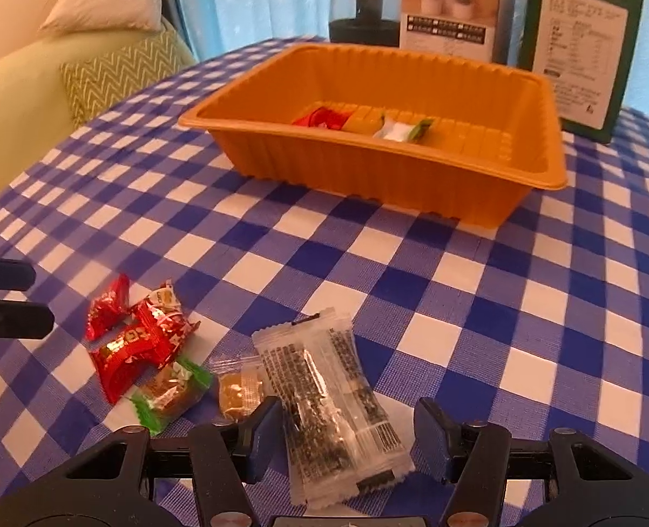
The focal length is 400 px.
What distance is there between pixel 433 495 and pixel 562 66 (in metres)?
0.43

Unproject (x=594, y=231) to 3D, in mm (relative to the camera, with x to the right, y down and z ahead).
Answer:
(208, -30, 263)

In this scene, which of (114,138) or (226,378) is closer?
(226,378)

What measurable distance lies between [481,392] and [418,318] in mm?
55

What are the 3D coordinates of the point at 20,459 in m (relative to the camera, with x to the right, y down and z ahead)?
(-0.171, 0.100, 0.155)

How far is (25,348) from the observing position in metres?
0.21

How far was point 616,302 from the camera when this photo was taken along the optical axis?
0.21 meters

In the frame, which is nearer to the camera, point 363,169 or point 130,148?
point 363,169

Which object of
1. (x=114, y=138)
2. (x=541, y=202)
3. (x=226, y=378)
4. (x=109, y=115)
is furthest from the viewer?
(x=109, y=115)

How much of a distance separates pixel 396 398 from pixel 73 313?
21.2 centimetres

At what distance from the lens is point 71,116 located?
112.8 centimetres

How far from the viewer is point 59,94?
106.0 cm

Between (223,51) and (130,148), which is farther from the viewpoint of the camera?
(223,51)

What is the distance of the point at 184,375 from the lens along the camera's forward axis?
7.06 inches

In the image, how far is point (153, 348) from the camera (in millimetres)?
190

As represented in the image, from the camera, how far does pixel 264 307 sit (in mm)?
227

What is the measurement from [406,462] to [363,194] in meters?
0.20

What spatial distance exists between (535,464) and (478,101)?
0.37m

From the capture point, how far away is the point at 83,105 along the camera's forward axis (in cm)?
106.8

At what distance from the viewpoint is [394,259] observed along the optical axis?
0.820ft

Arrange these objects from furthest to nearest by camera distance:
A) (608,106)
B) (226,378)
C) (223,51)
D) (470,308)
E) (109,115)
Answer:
1. (223,51)
2. (109,115)
3. (608,106)
4. (470,308)
5. (226,378)

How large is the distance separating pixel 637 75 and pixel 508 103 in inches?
16.42

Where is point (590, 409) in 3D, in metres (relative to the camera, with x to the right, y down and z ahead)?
(0.134, 0.071, 0.162)
